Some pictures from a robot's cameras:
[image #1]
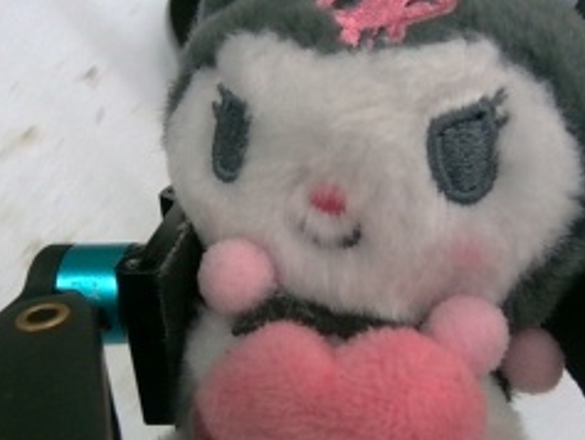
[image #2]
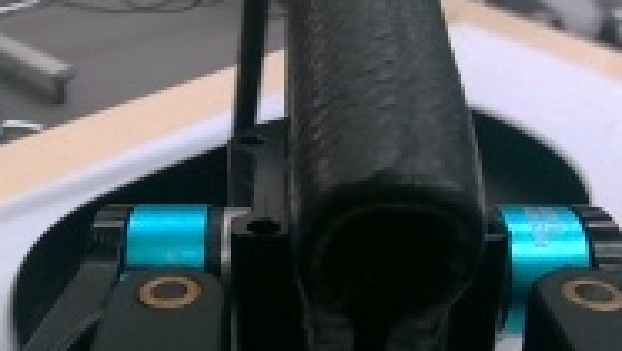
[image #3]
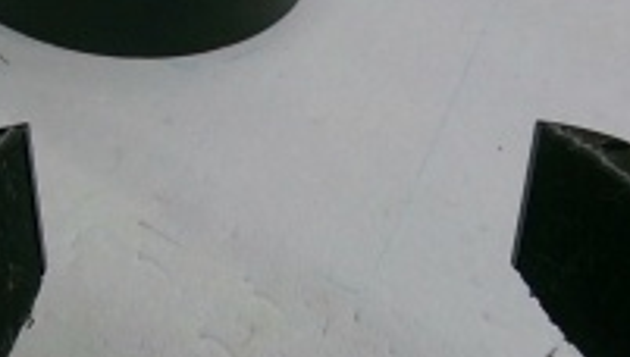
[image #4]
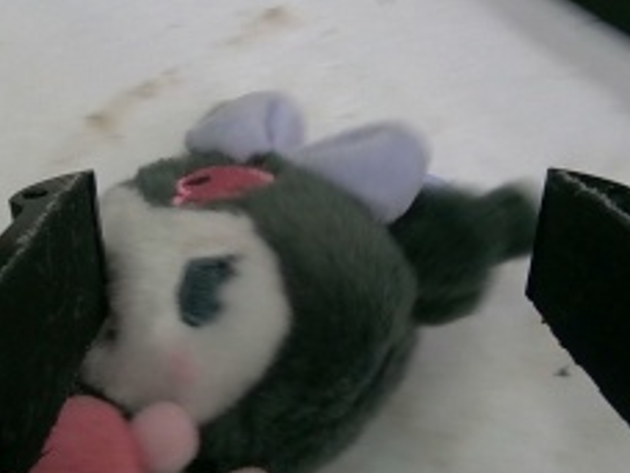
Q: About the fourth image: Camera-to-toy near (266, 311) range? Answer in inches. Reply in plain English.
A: Around 3.9 inches.
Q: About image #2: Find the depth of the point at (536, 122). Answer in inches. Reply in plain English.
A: Its depth is about 19.5 inches.
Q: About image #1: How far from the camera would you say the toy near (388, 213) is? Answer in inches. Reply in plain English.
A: Roughly 2.8 inches.
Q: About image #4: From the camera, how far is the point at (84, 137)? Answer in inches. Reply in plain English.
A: Roughly 6.7 inches.
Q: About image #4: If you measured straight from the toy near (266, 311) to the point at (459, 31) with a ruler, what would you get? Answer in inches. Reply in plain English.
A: It comes to 5.5 inches.
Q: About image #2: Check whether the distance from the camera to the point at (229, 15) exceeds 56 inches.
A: yes
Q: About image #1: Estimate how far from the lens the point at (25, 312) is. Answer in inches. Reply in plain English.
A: Approximately 2.9 inches.
